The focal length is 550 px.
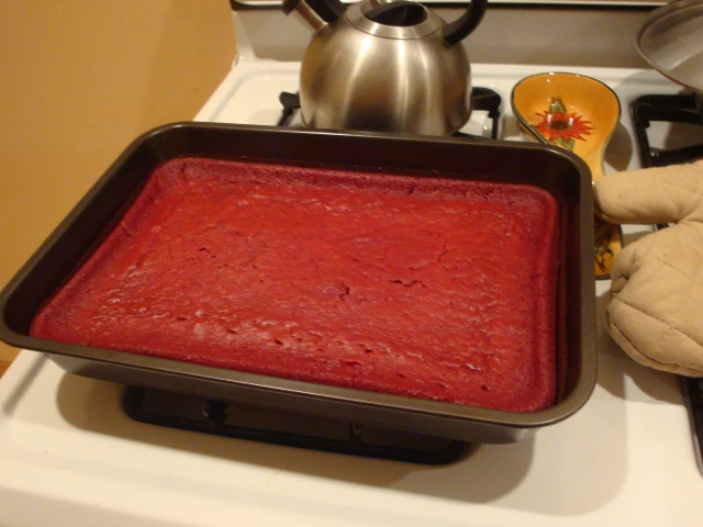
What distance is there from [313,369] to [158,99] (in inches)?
43.3

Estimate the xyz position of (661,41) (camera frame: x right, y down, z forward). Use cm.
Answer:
(44, -31, 78)

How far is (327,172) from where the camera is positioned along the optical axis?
0.72 meters

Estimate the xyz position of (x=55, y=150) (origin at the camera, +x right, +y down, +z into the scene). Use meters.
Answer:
(-0.77, -0.29, 1.44)

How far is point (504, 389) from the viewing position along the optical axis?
50 cm

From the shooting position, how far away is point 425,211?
0.68 metres

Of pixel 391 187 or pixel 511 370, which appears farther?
pixel 391 187

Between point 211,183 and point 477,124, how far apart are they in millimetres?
430

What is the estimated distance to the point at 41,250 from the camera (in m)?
0.57

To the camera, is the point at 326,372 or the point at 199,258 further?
the point at 199,258

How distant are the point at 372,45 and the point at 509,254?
0.32 meters

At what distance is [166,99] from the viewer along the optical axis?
4.56ft

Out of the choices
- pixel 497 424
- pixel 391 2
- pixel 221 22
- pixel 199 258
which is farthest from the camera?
pixel 221 22

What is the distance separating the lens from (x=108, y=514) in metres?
0.49

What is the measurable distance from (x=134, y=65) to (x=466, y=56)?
0.88 metres

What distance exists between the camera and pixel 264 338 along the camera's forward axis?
54cm

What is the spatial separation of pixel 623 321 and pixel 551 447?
0.14 meters

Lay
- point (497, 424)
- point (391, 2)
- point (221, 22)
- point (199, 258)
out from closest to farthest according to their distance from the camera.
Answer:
point (497, 424), point (199, 258), point (391, 2), point (221, 22)

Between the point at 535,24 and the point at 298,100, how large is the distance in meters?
0.42

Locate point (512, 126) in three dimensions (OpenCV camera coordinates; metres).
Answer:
(0.25, -0.21, 0.86)

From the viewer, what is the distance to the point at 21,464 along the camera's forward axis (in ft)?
1.71

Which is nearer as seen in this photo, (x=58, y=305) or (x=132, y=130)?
(x=58, y=305)

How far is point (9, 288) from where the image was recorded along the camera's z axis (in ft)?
1.73
